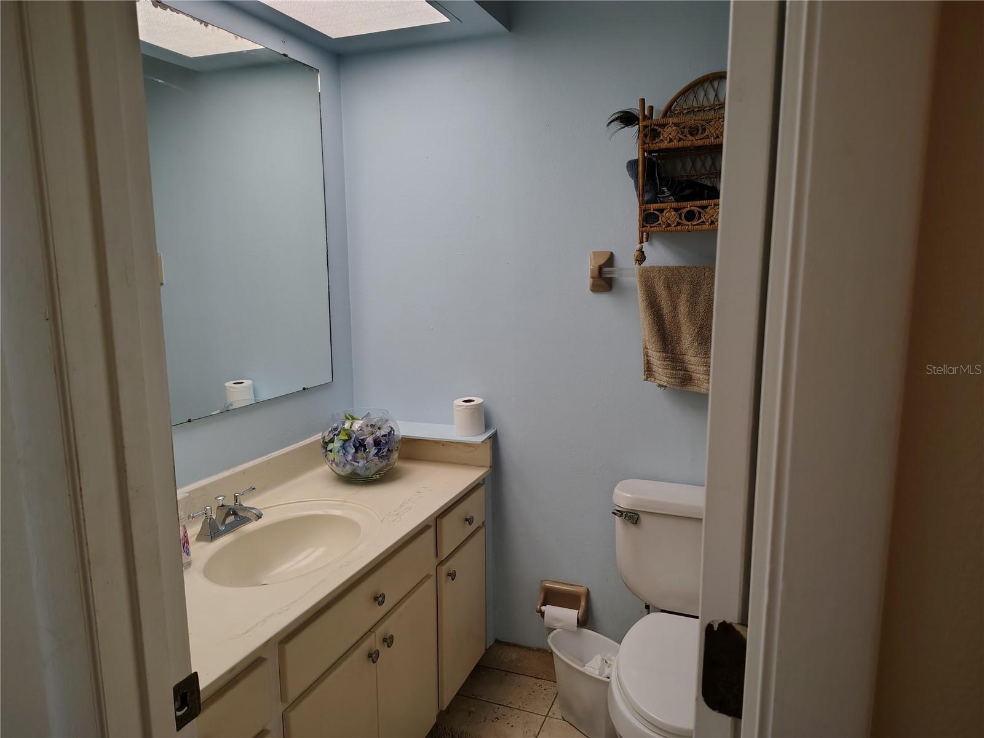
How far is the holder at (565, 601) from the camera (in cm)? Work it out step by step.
Opposite edges: (536, 604), (588, 614)
Real size ≈ 18.5 cm
Size in pixels = √((588 - 536)² + (614 - 604)²) = 53 px
Focal length ≈ 680 px
Depth = focal length × real size / size in pixels = 680 × 18.5 / 53 = 237.4 cm
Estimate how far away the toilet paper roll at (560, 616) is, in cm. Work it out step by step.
Opposite edges: (543, 616), (577, 618)
Real size ≈ 11.8 cm
Size in pixels = √((577 - 543)² + (618 - 616)²) = 34 px
Depth = focal length × real size / size in pixels = 680 × 11.8 / 34 = 236.0 cm
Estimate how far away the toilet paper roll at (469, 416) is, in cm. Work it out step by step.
Opposite edges: (469, 396), (469, 437)
Real size ≈ 13.7 cm
Size in pixels = 437 - 396 = 41 px
Depth = focal length × real size / size in pixels = 680 × 13.7 / 41 = 227.2 cm
